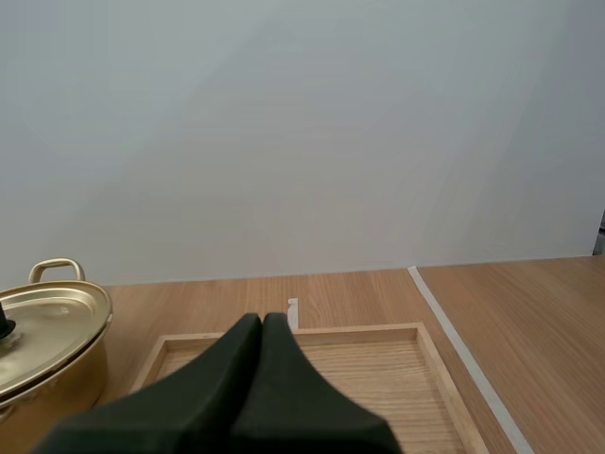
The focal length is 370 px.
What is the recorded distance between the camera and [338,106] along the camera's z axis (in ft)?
1.373

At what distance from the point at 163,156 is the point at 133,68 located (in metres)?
0.098

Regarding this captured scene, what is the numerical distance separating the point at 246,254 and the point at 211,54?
9.61 inches

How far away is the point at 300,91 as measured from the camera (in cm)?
41.1

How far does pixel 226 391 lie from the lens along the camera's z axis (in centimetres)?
6.7

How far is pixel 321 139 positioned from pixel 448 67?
0.526 ft

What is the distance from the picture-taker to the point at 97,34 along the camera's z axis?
38.2 centimetres

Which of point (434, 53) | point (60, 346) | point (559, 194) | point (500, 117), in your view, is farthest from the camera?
point (559, 194)

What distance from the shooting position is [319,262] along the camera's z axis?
1.636 feet

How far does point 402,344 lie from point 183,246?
0.299 meters

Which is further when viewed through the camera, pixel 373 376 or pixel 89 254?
pixel 89 254

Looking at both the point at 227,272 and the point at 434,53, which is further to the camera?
the point at 227,272

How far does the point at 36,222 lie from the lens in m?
0.466

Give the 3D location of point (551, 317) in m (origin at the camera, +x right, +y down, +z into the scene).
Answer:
(0.263, 0.094, 0.389)

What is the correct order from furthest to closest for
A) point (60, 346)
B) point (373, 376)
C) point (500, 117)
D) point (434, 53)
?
point (500, 117) → point (434, 53) → point (373, 376) → point (60, 346)

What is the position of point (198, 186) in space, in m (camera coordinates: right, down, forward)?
(-0.132, -0.053, 0.452)

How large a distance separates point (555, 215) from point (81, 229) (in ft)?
2.027

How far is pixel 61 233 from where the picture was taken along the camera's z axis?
18.61 inches

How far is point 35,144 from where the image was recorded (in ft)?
1.396

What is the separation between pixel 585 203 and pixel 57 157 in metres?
0.663

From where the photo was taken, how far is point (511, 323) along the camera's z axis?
15.14 inches

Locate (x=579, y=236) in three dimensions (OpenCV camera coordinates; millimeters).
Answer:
(372, 10, 493)

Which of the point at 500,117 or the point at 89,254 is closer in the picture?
the point at 500,117
